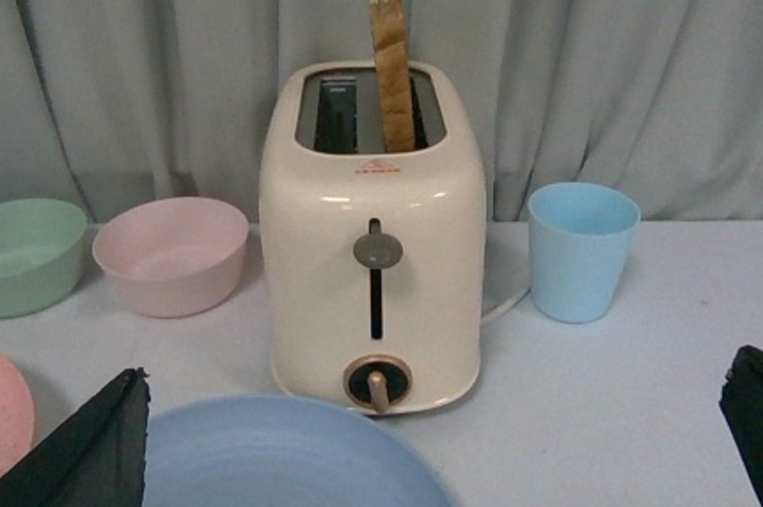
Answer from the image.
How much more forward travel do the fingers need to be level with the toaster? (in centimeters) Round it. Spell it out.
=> twenty-three centimetres
